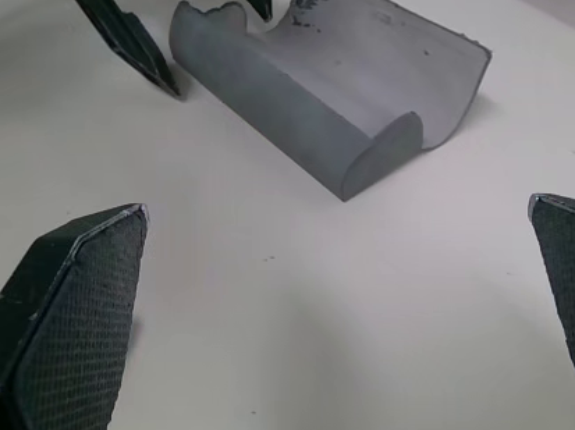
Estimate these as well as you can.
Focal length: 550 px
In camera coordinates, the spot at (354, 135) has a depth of 24.0 cm.
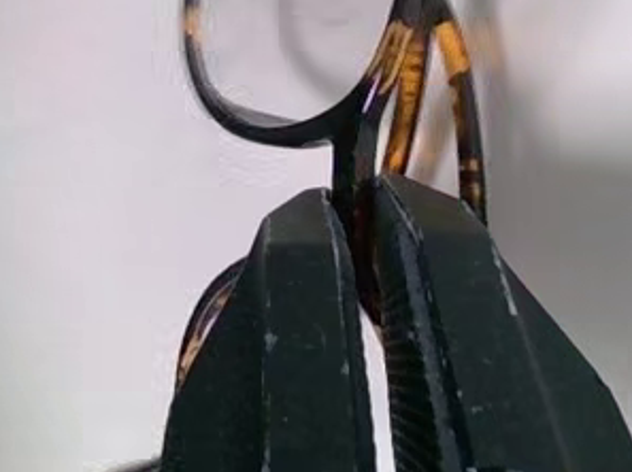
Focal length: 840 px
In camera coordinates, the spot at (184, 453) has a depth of 6.5 cm.
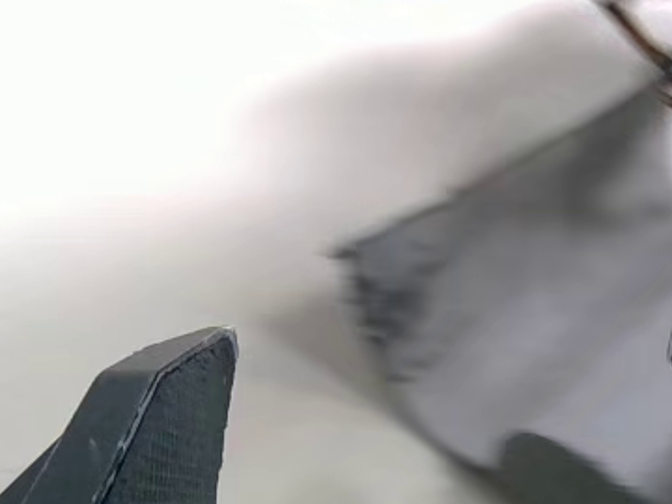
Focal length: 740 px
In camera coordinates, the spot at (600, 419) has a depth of 18.3 cm.
